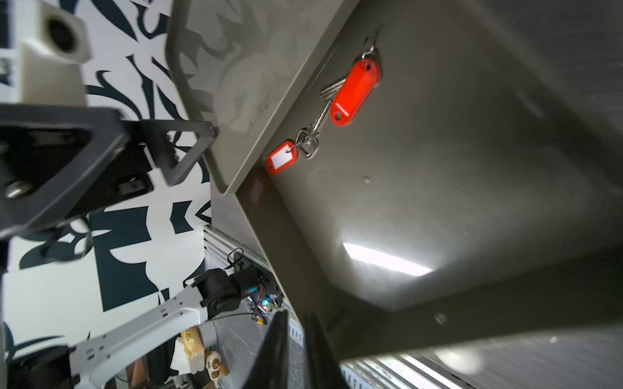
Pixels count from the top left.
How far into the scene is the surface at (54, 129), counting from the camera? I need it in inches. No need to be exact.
Roughly 4 inches.
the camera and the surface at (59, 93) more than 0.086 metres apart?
Yes
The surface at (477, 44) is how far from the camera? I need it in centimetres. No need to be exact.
That's 13 centimetres.
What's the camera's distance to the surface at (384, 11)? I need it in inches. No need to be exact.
That's 6 inches.
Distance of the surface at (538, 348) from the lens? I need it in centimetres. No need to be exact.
Somewhere near 24 centimetres.
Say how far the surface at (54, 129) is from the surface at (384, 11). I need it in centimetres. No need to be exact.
Roughly 21 centimetres in a straight line.
